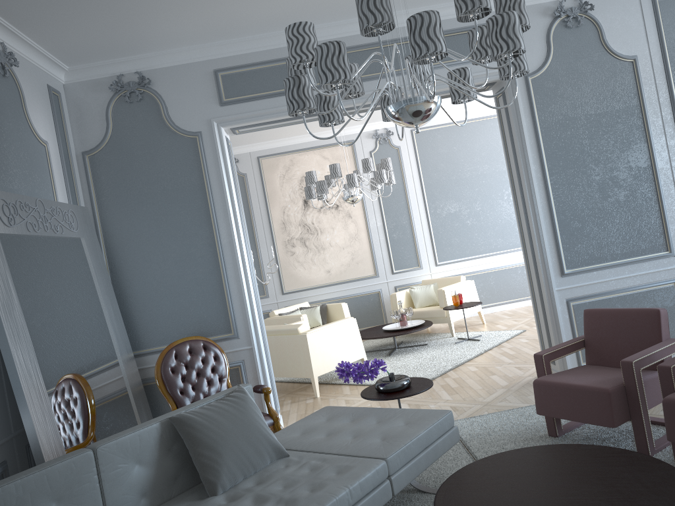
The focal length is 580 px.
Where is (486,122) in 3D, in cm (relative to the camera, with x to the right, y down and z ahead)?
(199, -160, 778)

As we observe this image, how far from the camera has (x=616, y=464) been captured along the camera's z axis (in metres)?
2.19

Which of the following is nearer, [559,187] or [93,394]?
[93,394]

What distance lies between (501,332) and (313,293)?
99.0 inches

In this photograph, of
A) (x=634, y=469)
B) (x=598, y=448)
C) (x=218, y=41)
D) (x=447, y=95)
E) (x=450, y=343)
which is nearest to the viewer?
(x=634, y=469)

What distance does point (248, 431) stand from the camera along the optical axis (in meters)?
2.45

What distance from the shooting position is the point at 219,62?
4.03 m

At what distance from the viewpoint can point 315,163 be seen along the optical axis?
7689 mm

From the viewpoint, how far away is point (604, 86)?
4123 mm

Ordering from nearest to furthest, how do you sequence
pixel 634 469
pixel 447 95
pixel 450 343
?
pixel 634 469 < pixel 447 95 < pixel 450 343

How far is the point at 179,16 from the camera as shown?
11.3 feet

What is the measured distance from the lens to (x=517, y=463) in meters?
2.37

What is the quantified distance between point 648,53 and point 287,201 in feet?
15.1

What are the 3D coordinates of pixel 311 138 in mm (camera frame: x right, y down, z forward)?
(-342, -1369, 7680)

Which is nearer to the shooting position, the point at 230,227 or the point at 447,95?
the point at 230,227

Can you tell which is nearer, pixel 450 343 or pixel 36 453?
pixel 36 453

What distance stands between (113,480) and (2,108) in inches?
81.3

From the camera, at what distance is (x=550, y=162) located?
4101 millimetres

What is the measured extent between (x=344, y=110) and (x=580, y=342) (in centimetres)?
212

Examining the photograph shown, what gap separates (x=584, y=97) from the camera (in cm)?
411

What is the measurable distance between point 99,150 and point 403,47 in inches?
87.0

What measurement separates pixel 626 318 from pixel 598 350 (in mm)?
248

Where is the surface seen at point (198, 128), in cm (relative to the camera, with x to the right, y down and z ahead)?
(-96, -79, 402)
